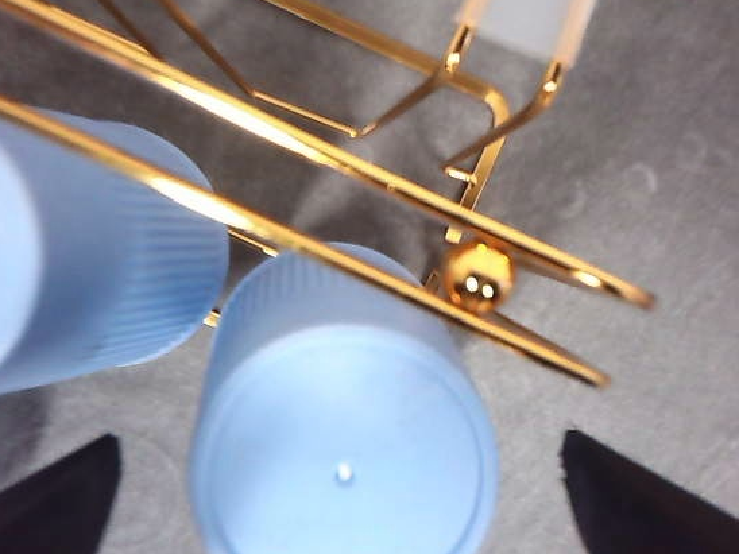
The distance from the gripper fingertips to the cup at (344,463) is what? Distance is 14 mm.
